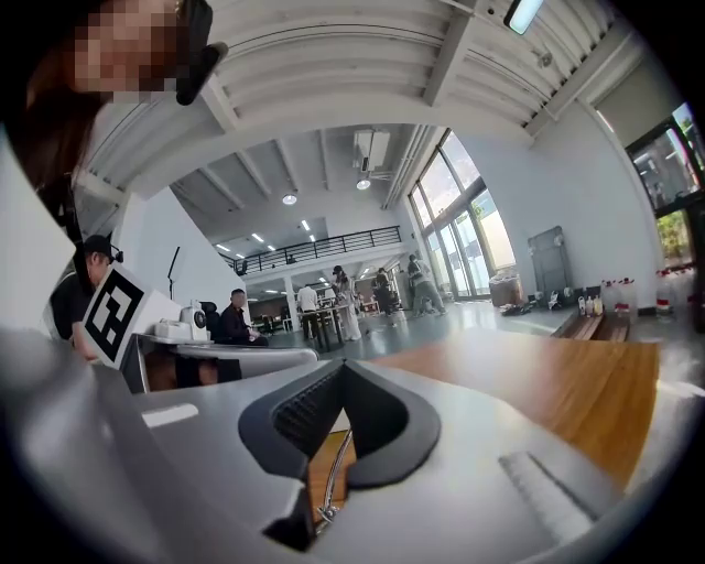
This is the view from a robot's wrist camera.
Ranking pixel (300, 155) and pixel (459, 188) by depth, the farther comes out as pixel (300, 155).
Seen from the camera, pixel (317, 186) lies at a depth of 7.24 meters.
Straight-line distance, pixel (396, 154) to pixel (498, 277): 5.32 meters.
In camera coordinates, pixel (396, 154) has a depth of 5.22 meters.
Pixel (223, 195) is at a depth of 5.69 meters.
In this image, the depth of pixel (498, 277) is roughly 2.93 meters.
